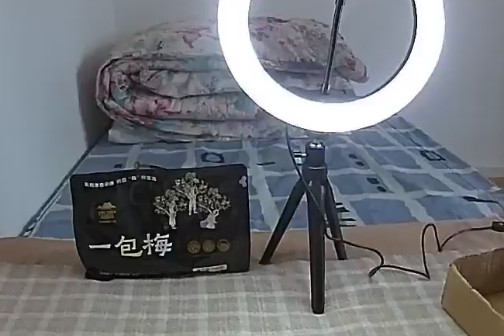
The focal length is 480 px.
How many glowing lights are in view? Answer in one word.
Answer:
One
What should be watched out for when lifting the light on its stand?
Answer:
Avoid snagging its black cable
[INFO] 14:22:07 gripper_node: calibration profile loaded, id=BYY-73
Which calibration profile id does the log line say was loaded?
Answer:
The loaded calibration profile id was BYY-73.
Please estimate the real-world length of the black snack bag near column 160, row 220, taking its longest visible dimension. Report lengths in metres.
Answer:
0.234 meters
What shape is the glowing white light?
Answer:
A circular ring
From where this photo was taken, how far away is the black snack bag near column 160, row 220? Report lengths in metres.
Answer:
0.618 meters
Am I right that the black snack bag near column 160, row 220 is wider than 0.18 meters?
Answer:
No
